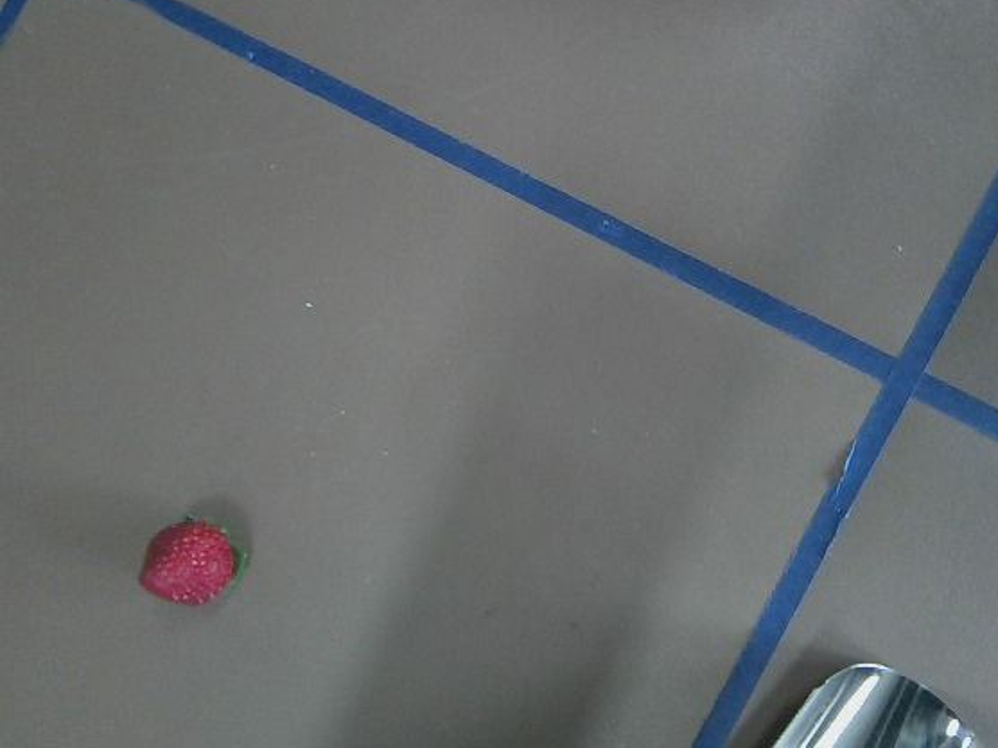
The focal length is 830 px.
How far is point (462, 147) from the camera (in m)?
0.325
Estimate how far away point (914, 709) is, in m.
0.284
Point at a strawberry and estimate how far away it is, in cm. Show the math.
Position in the image: (192, 560)
Endpoints: (160, 532), (216, 595)
Size in pixels = sqrt((216 - 160)**2 + (595 - 532)**2) = 84 px
True size ~ 3.1 cm
Depth = focal length * true size / size in pixels = 830 * 3.1 / 84 = 30.6 cm
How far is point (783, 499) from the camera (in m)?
0.300
